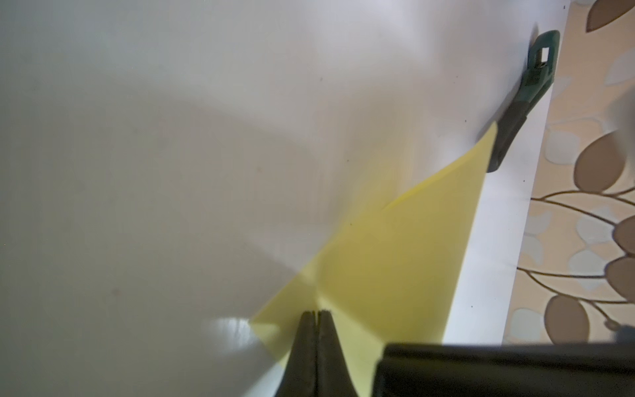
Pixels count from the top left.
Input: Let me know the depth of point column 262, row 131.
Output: 7.2 cm.
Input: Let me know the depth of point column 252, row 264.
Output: 7.8 cm.
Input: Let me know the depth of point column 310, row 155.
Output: 8.5 cm.
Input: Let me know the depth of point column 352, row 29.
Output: 8.7 cm.
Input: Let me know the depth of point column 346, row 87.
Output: 9.0 cm.
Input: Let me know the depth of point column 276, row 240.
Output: 8.3 cm.
